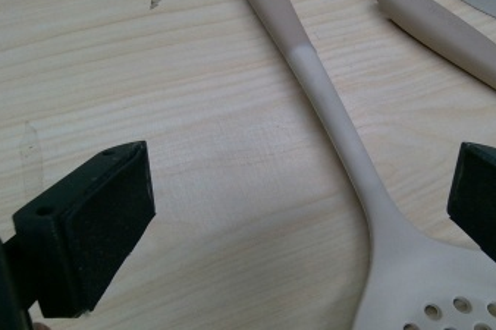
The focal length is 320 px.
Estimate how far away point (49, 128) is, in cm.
16.6
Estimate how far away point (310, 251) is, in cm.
15.0
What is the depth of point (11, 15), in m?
0.190
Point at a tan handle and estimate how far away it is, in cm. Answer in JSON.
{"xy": [430, 24], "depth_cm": 18.3}
